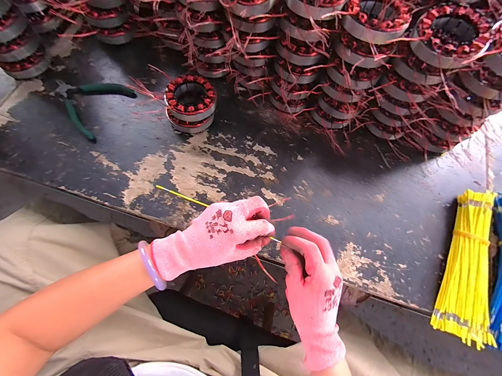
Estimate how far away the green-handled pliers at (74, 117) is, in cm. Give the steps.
Opposite edges: (55, 94), (136, 94)
Real size across the view ≈ 16.0 cm
Size in the image = 136 − 55 = 81 px
Focal length ≈ 220 px
Depth = focal length × real size ÷ size in the image = 220 × 16.0 ÷ 81 = 43.5 cm
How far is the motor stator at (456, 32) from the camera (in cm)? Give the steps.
Opposite edges: (410, 36), (491, 36)
Real size across the view ≈ 10.8 cm
Size in the image = 491 − 410 = 81 px
Depth = focal length × real size ÷ size in the image = 220 × 10.8 ÷ 81 = 29.3 cm
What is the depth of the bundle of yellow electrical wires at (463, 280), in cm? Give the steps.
Opposite edges: (466, 190), (467, 345)
Real size across the view ≈ 25.4 cm
Size in the image = √((467 − 466)² + (345 − 190)²) = 155 px
Depth = focal length × real size ÷ size in the image = 220 × 25.4 ÷ 155 = 36.1 cm
